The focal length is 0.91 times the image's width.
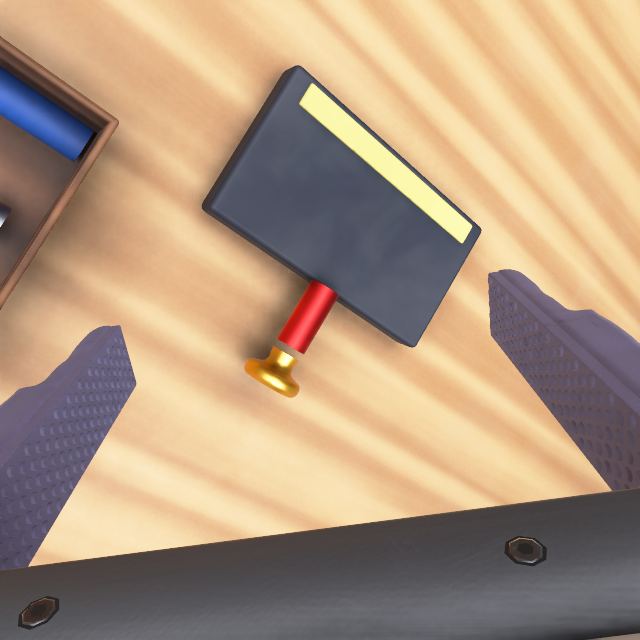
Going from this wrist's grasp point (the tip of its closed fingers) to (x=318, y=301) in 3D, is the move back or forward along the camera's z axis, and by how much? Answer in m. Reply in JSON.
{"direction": "forward", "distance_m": 0.076}

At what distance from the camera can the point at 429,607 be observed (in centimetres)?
6.3

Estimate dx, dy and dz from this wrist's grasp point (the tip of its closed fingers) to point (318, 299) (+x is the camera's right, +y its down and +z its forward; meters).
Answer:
(0.004, -0.013, 0.076)

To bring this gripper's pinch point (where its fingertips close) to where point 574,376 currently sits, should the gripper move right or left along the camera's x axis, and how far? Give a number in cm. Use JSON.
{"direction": "right", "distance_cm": 6.4}

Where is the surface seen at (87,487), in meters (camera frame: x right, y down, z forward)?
(-0.111, 0.080, 0.279)

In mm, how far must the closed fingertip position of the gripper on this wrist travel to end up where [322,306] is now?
78

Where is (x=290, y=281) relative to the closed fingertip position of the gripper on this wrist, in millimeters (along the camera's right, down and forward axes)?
(-11, -24, 98)

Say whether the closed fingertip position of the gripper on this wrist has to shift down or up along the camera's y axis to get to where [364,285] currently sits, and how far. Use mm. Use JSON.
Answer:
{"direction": "up", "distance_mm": 21}

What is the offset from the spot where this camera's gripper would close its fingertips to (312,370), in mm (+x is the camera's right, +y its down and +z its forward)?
(0, 24, 113)

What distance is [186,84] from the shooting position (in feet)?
0.871

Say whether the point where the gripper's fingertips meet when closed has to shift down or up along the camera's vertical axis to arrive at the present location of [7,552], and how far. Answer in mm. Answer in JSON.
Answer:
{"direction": "down", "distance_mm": 46}

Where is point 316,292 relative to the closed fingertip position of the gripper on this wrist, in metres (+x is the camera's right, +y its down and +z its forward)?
(0.003, -0.017, 0.077)

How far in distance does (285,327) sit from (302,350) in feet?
0.046

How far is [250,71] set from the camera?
0.277 meters

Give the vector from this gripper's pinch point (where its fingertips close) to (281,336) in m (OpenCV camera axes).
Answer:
(-0.014, 0.005, 0.077)

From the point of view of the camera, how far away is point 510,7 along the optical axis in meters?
0.334

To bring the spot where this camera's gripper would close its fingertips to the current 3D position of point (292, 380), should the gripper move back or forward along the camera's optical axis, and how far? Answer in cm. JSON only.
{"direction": "forward", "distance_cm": 7.5}

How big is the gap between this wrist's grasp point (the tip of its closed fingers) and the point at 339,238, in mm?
97

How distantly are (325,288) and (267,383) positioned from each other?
0.054 m

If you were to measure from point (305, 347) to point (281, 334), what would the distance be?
0.013 metres
